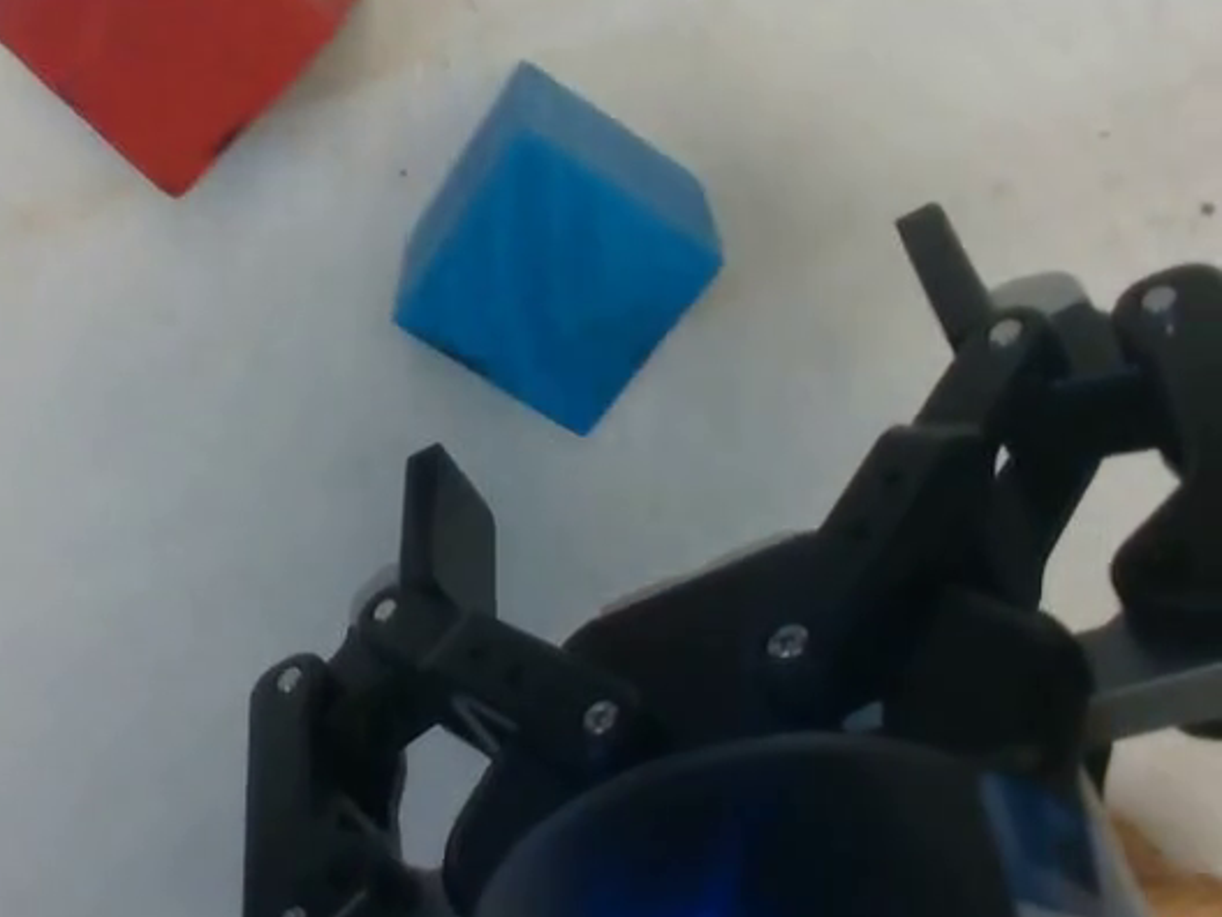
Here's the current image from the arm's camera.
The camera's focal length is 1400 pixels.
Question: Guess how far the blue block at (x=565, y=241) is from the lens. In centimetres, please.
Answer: 27.6 cm.

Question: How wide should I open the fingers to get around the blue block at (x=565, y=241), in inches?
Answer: 2.3 in.

